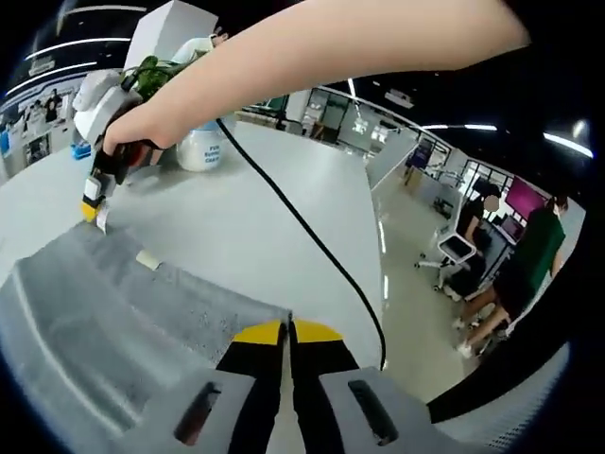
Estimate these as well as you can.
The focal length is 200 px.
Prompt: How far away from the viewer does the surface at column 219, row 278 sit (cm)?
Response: 20.2

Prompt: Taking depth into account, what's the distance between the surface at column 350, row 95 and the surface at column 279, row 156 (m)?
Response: 6.259

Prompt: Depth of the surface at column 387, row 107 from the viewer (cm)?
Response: 491.2

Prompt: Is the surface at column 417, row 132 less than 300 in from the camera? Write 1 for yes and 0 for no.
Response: 1

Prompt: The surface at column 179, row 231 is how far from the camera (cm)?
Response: 24.0

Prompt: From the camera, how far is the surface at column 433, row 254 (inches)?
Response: 87.9

